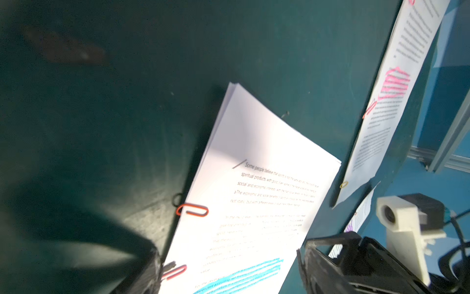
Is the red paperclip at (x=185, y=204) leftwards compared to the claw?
Yes.
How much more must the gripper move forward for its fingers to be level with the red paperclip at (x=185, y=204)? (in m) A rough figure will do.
0.01
